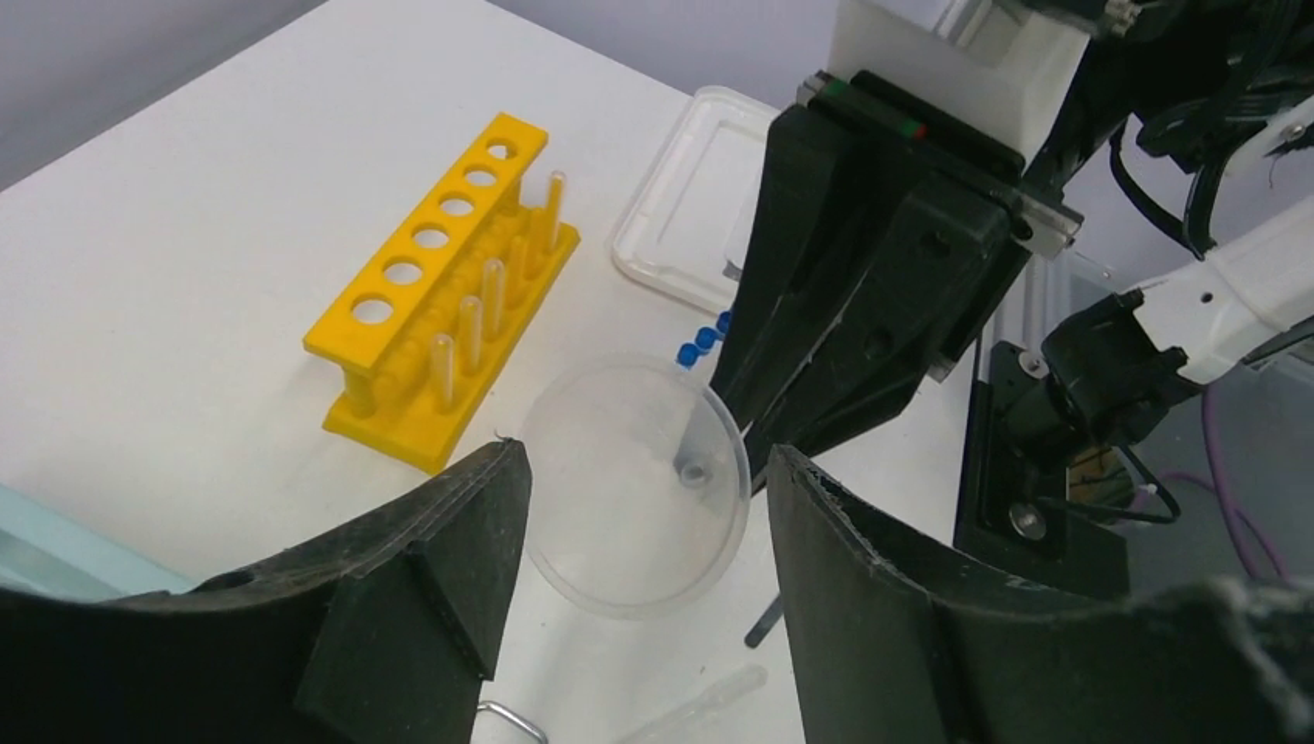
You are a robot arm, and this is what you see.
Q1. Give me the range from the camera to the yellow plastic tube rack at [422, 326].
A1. Around 397 millimetres

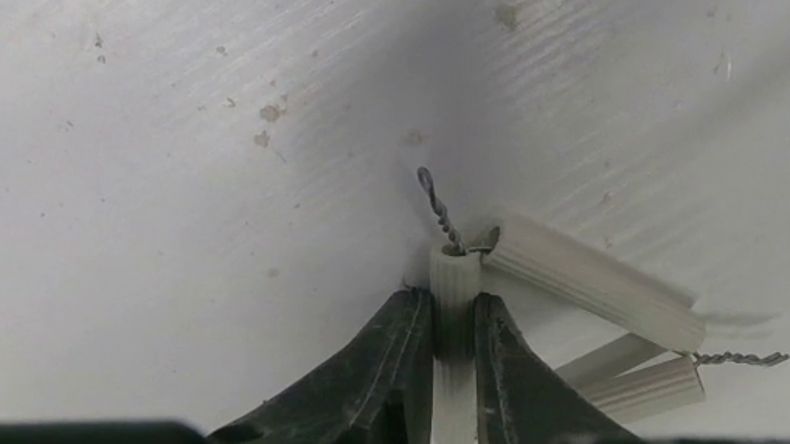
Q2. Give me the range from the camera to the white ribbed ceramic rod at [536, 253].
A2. Around 144 millimetres

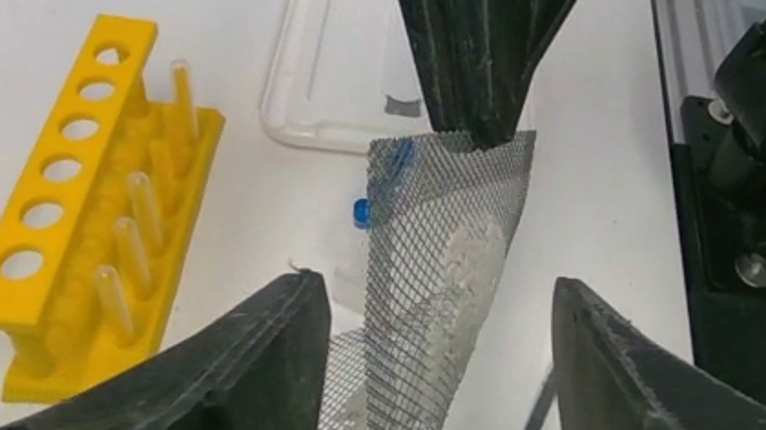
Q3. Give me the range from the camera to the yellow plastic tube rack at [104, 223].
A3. Around 454 millimetres

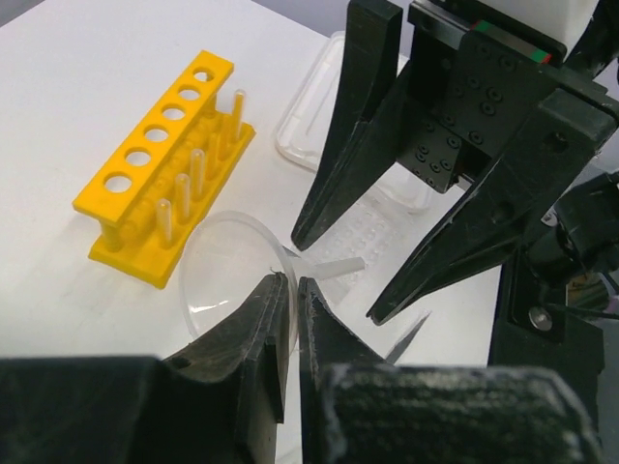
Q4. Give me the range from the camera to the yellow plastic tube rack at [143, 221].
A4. Around 421 millimetres

